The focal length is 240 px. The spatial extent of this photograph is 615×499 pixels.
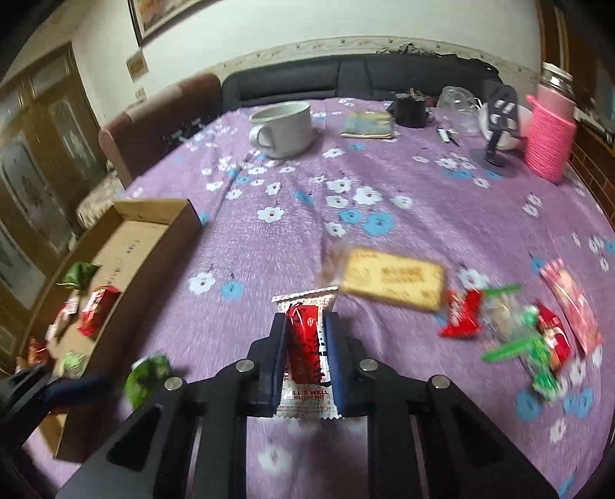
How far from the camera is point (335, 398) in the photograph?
0.069 meters

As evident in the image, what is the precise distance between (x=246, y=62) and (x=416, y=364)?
6.311 feet

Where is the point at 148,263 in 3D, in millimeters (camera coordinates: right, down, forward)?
(-136, 5, 171)

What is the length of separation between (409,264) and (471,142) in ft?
1.008

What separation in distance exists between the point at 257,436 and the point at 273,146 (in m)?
0.311

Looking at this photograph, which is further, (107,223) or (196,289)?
(107,223)

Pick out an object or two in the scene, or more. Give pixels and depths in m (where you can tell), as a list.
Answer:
- white mug [283, 129]: 0.269 m
- black pot [411, 108]: 0.312 m
- phone stand [498, 127]
- red-and-white snack packet [306, 353]: 0.105 m
- dark sofa [346, 77]: 1.006 m
- glass jar [457, 102]

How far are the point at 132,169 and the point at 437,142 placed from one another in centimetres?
141.3

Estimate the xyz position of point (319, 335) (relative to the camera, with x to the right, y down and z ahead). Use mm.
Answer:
(6, 37, 110)

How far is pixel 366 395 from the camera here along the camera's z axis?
2.63 inches

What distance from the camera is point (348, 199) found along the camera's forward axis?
0.221 metres

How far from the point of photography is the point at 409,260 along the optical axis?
157 mm

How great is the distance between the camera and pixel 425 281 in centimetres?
14.6

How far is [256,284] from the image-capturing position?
0.590 feet

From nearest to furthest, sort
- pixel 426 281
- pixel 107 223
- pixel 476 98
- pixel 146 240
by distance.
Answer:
pixel 426 281 → pixel 146 240 → pixel 107 223 → pixel 476 98

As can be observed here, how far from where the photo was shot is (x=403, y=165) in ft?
0.841

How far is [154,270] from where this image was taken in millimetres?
178
